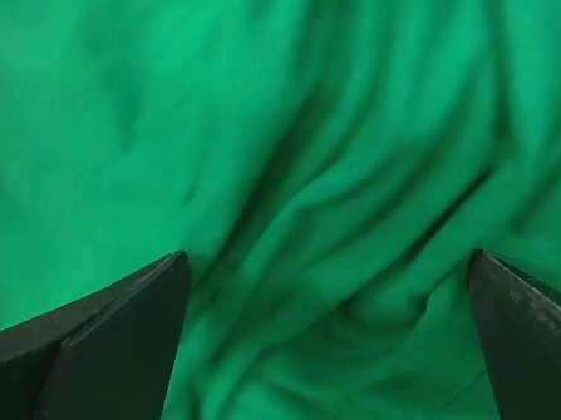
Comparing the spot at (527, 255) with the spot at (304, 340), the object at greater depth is the spot at (304, 340).
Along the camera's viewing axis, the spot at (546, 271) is 0.136 m out.
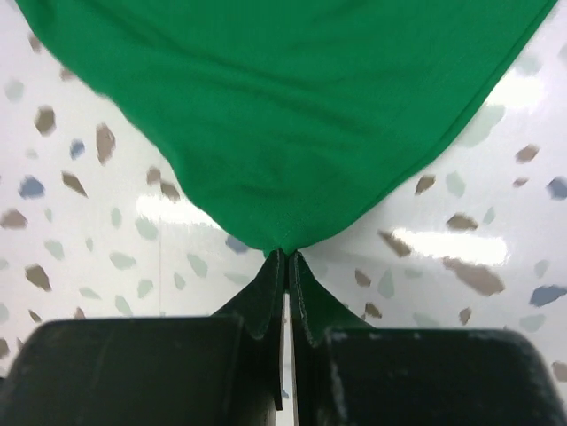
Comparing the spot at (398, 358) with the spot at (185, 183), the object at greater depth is the spot at (185, 183).
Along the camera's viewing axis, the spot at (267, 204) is 0.170 m out.
